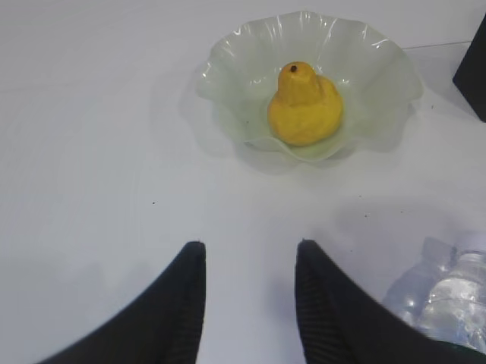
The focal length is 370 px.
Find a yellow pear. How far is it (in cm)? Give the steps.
Location: (305, 106)
Opposite edges: (294, 145), (318, 75)
Apparent span = sqrt((318 - 294)^2 + (145 - 75)^2) = 74 px
True span ≈ 7.1 cm
Depth = focal length * true span / apparent span = 370 * 7.1 / 74 = 35.5 cm
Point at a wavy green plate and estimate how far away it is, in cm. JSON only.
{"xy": [380, 67], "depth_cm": 40.7}
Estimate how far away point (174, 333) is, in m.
0.074
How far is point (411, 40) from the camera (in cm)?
49.6
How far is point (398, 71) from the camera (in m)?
0.386
